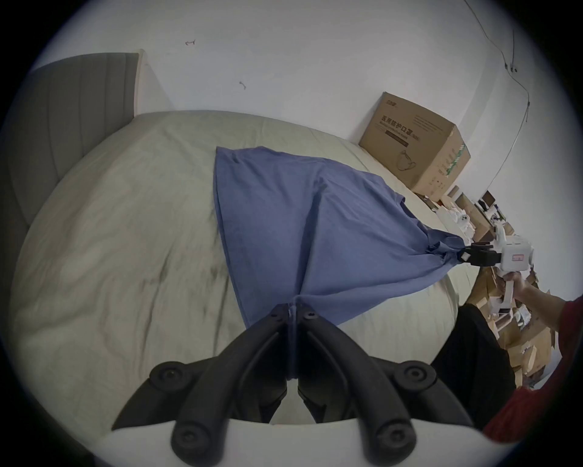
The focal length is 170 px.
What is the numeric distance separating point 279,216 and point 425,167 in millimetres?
954

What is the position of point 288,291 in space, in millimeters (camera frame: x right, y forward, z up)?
(-3, 189, -64)

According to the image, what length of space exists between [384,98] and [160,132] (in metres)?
1.357

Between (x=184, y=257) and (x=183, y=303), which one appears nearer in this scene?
(x=183, y=303)

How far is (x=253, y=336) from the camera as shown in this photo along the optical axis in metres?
0.072

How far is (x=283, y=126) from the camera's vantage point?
759 millimetres

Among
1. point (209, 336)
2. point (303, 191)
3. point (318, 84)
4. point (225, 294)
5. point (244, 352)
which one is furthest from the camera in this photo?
point (318, 84)

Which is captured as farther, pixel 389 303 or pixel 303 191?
pixel 303 191

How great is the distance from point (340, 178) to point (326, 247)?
245 millimetres

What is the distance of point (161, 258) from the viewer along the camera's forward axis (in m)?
0.168

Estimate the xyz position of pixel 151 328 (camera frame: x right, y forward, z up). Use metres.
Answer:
(-0.136, 0.115, -0.092)

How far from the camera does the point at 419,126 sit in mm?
696

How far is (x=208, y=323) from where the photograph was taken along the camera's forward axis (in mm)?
143

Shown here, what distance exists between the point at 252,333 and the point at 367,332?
0.592ft

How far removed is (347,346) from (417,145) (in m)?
1.130

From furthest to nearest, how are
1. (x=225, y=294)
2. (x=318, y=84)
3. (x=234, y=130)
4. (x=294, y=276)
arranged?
(x=318, y=84) → (x=234, y=130) → (x=294, y=276) → (x=225, y=294)

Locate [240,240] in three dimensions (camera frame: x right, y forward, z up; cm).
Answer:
(-6.5, 21.4, -0.7)

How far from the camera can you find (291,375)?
85mm

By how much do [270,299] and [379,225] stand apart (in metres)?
0.277

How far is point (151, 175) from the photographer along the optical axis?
25.3 centimetres

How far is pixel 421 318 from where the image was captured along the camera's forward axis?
0.225 m

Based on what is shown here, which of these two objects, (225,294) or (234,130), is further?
(234,130)

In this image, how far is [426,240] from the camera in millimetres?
361
